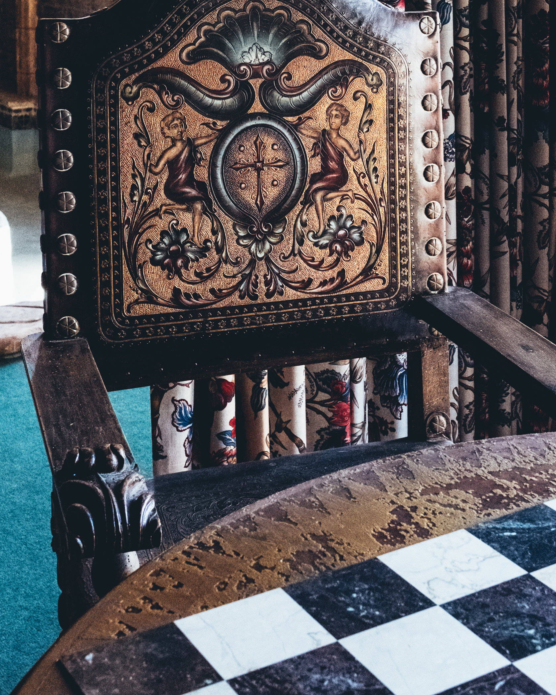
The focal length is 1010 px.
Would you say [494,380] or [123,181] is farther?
[494,380]

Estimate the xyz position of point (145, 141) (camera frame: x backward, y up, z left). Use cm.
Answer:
(-129, 27, 17)

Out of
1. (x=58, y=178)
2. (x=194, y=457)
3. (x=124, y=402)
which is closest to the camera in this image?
(x=58, y=178)

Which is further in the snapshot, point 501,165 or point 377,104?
point 501,165

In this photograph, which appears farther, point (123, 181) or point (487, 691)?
point (123, 181)

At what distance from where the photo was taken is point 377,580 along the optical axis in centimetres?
71

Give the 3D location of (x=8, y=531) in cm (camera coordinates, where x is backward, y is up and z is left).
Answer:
(-215, -38, 56)

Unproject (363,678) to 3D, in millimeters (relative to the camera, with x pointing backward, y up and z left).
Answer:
(-599, -192, -50)

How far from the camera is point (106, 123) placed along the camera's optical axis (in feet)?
4.16

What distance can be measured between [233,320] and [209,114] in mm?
282

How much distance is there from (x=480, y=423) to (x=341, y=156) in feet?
3.17

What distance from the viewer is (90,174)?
1.27 m

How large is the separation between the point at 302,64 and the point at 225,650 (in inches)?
35.9

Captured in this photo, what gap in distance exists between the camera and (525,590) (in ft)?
2.25

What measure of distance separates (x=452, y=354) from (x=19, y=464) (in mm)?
1097

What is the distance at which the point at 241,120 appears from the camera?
1327 millimetres

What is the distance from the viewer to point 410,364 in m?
1.55

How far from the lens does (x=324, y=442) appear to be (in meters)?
1.89

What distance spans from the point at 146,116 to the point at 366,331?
44 centimetres

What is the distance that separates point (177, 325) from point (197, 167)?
215 millimetres

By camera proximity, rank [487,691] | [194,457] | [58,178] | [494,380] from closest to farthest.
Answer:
1. [487,691]
2. [58,178]
3. [194,457]
4. [494,380]

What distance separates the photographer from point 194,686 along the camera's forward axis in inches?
23.7

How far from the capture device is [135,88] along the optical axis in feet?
4.18
